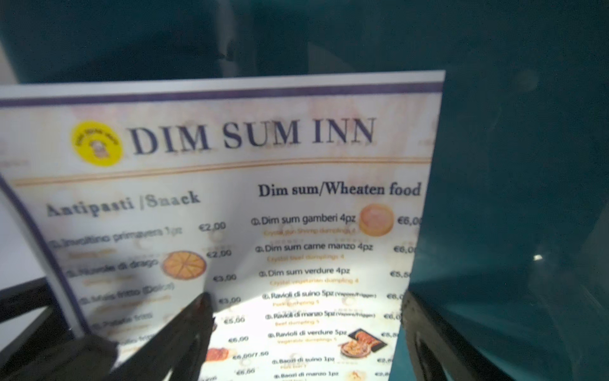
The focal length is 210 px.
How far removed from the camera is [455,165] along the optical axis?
76 millimetres

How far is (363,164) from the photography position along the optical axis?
0.080 metres

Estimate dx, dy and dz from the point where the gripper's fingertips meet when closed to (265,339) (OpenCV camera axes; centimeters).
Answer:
(-2.2, 2.7, 1.9)

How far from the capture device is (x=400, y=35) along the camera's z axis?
0.204 ft

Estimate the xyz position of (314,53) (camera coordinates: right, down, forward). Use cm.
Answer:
(0.2, -3.7, 6.5)

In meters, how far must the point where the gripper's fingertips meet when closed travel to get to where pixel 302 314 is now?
0.018

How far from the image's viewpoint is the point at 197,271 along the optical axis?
9.6 centimetres

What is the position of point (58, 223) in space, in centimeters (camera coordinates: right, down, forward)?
(-9.2, 1.3, 7.9)

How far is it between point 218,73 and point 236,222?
52mm

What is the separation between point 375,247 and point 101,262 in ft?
0.367

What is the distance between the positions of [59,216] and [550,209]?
0.579ft

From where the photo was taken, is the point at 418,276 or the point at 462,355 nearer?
the point at 462,355

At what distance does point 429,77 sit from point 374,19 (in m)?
0.024

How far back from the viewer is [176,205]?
0.079 m

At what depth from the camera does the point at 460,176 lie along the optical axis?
0.077m

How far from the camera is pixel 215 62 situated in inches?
2.58

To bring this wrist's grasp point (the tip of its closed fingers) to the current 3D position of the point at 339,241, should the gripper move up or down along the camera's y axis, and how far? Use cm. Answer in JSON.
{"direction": "up", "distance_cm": 2.8}

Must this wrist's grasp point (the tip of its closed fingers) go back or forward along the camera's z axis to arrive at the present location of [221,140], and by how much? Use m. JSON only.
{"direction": "back", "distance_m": 0.023}

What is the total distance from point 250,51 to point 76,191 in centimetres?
7.6

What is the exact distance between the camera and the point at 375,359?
120mm

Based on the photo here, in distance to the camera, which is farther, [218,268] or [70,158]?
[218,268]

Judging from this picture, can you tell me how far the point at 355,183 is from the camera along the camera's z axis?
83mm

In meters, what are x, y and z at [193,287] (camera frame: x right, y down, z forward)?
(-0.053, 0.045, 0.100)

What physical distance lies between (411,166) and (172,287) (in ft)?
0.366
